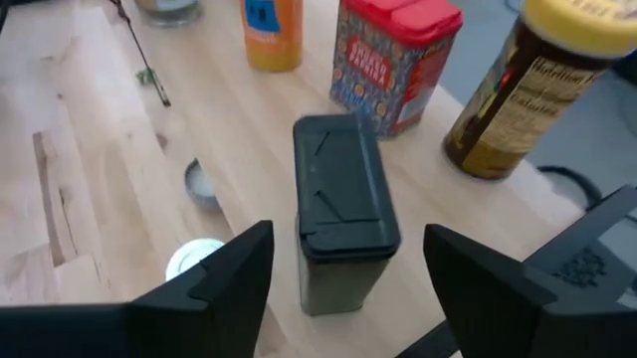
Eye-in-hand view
Centering the claw on the black tin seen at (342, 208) means moving it 0.3 centimetres left and 1.2 centimetres up.
The z-distance from the camera to the black tin is 10.1 centimetres.
